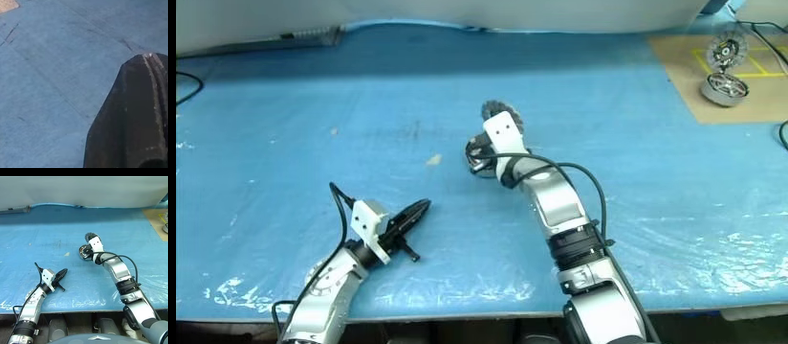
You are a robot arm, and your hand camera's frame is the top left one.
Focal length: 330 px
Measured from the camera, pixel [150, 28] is 16.2 cm away.
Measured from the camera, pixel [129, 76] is 8.3 cm away.
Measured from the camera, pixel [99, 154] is 6.5 cm away.
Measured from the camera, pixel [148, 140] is 6.4 cm away.
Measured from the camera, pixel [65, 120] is 11.8 cm away.
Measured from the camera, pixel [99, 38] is 15.6 cm away.
